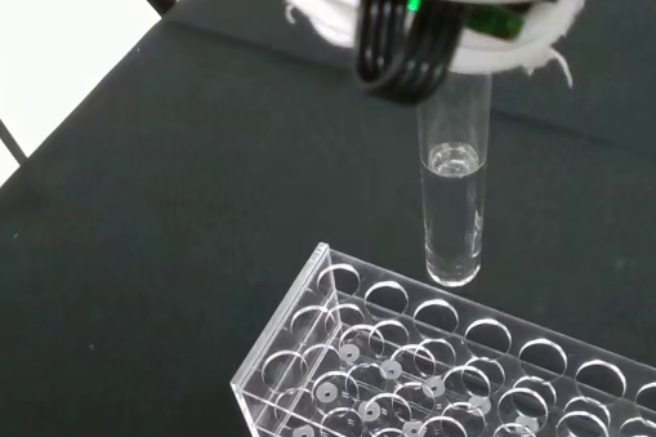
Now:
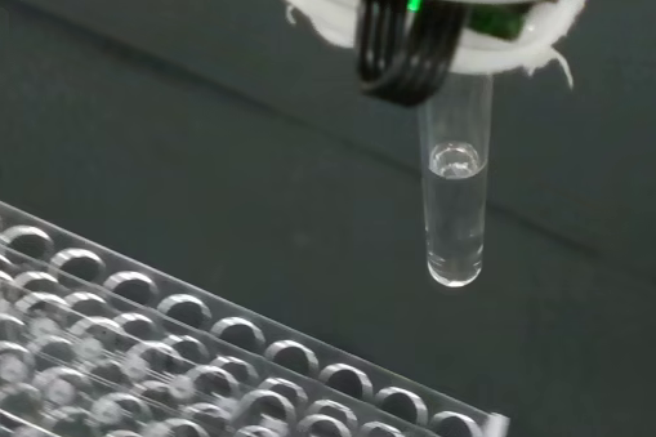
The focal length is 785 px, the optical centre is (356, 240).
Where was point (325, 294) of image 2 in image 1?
[618, 309]
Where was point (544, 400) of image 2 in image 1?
out of view
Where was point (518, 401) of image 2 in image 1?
out of view
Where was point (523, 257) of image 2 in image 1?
out of view
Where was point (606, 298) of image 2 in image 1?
out of view
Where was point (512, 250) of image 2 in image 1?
out of view
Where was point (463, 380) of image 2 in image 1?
out of view
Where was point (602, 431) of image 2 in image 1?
out of view
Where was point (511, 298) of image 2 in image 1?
out of view
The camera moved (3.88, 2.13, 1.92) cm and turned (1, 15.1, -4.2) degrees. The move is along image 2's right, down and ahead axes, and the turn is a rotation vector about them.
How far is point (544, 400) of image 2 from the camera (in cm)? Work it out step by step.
Match in image 1: out of view, so can't triangulate
Depth by eye ≈ 41.1 cm
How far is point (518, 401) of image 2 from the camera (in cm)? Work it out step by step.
Match in image 1: out of view, so can't triangulate
Depth by eye ≈ 40.7 cm
